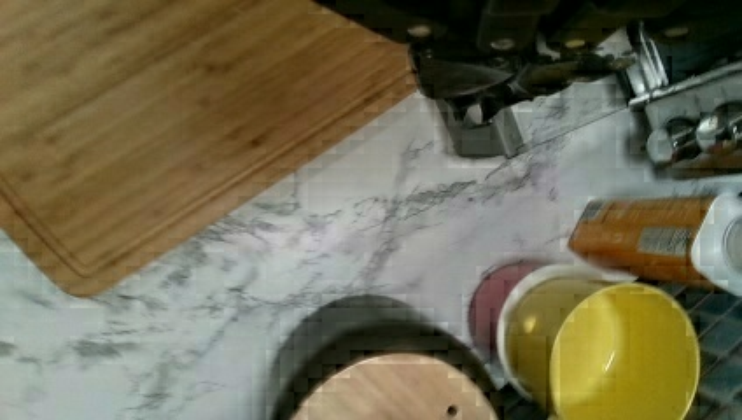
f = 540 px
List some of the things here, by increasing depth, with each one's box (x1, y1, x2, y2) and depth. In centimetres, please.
- round wooden lid: [292, 354, 497, 420]; 34.3 cm
- orange spice bottle: [569, 194, 742, 296]; 36.5 cm
- yellow cup: [504, 278, 700, 420]; 40.9 cm
- wooden cutting board: [0, 0, 415, 296]; 43.9 cm
- red cup: [469, 261, 548, 355]; 46.8 cm

